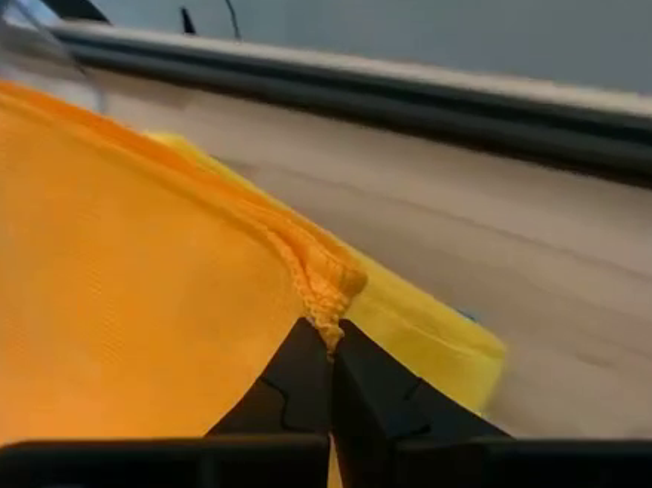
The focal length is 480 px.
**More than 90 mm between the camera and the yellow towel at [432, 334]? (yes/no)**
yes

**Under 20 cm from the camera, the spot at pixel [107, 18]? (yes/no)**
no

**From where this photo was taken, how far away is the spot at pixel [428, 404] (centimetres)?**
I'd estimate 6.8 cm.

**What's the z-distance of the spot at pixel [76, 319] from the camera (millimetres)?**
Roughly 162 mm from the viewpoint.

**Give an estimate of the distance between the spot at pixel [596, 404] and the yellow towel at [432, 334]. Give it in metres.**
Approximately 0.061 m.

